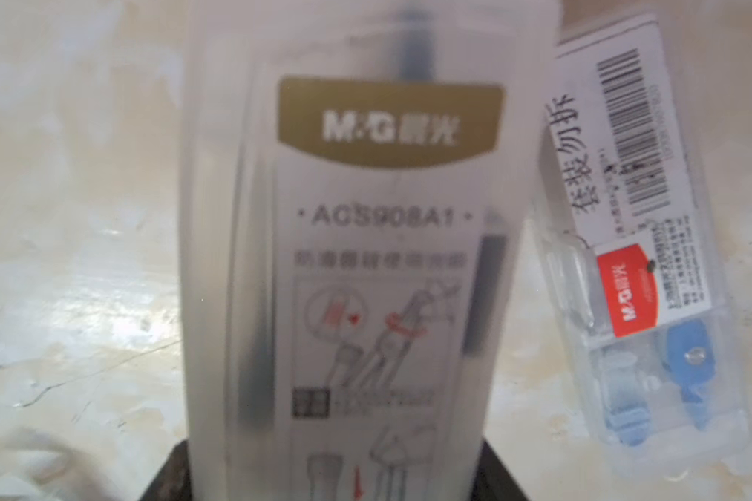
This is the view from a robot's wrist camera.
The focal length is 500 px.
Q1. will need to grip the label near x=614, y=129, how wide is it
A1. 3.1 cm wide.

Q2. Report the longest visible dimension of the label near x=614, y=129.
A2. close to 7.6 cm

